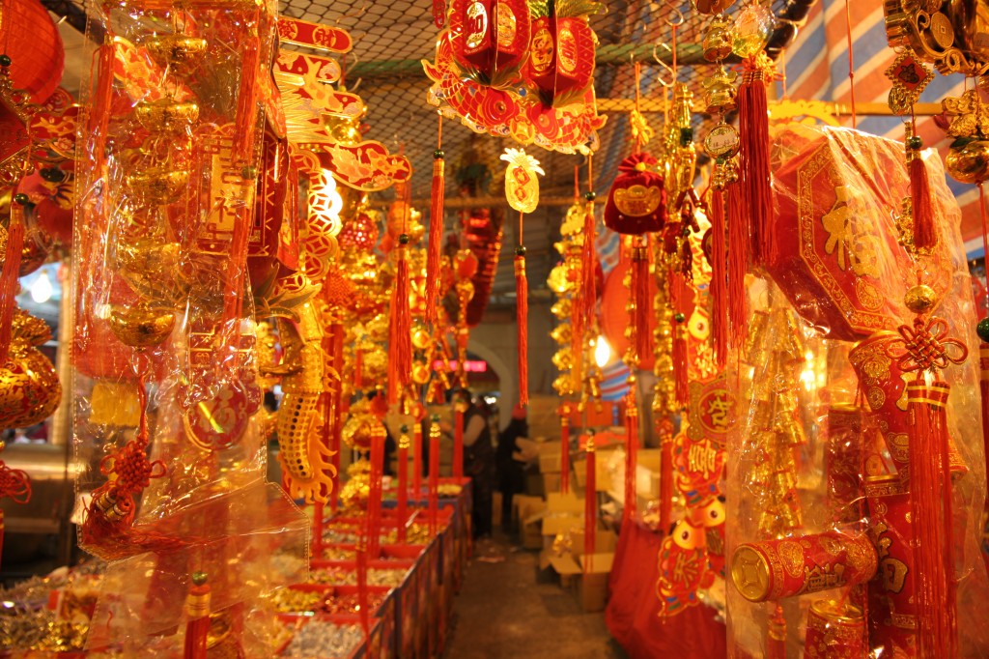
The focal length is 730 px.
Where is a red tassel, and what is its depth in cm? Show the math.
Pixel: (931, 520)
Edge pixels: (920, 375), (937, 656)
Apparent size = √((937 - 920)² + (656 - 375)²) = 282 px
True size ≈ 25.9 cm
Depth = focal length × true size / apparent size = 730 × 25.9 / 282 = 67.0 cm
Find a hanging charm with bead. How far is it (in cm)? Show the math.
Pixel: (523, 204)
Edge pixels: (520, 149), (523, 404)
Apparent size = √((523 - 520)² + (404 - 149)²) = 255 px
True size ≈ 37.1 cm
Depth = focal length × true size / apparent size = 730 × 37.1 / 255 = 106.2 cm
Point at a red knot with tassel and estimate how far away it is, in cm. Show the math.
Pixel: (436, 228)
Edge pixels: (431, 323), (441, 117)
Apparent size = √((441 - 431)² + (323 - 117)²) = 206 px
True size ≈ 28.6 cm
Depth = focal length × true size / apparent size = 730 × 28.6 / 206 = 101.3 cm
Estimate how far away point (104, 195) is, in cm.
71.8
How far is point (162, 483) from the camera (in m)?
0.72
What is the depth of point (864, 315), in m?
0.76
